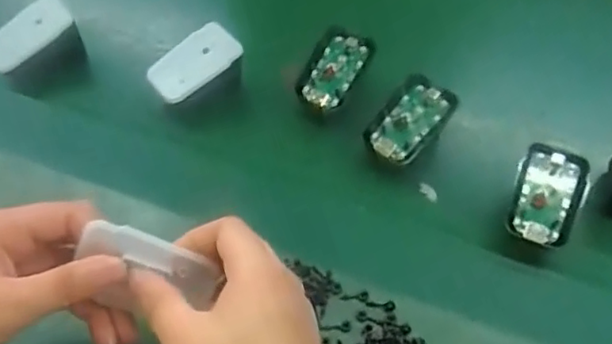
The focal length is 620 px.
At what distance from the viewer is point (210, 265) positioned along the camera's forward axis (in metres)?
0.308

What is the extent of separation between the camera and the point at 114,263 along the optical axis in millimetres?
297

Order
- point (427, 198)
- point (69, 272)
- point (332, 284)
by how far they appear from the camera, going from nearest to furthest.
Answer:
point (69, 272)
point (332, 284)
point (427, 198)

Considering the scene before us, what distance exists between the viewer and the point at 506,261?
418 millimetres

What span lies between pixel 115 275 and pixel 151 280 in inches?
0.68

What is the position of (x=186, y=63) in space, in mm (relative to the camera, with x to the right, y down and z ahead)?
(-86, -78, 453)

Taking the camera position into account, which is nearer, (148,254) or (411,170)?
(148,254)

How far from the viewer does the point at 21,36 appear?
46.4 centimetres

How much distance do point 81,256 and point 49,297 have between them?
2.4cm

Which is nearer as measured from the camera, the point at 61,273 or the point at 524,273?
the point at 61,273

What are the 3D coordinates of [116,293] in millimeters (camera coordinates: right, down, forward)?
(-96, 62, 318)

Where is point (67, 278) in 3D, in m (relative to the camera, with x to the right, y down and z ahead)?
(-0.110, 0.049, 0.287)

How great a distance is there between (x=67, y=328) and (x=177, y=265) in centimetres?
10.3

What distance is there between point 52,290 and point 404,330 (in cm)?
19.8

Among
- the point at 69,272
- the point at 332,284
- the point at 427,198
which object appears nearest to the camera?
the point at 69,272

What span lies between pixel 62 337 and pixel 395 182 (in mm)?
235

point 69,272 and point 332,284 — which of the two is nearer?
point 69,272

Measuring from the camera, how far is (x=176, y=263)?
1.011 ft

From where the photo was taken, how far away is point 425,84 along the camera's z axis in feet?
1.474

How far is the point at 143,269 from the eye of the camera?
30.2cm

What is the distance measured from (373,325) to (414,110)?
0.516 ft

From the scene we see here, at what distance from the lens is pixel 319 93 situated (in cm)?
46.1

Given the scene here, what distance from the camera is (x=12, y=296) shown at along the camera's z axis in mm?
274
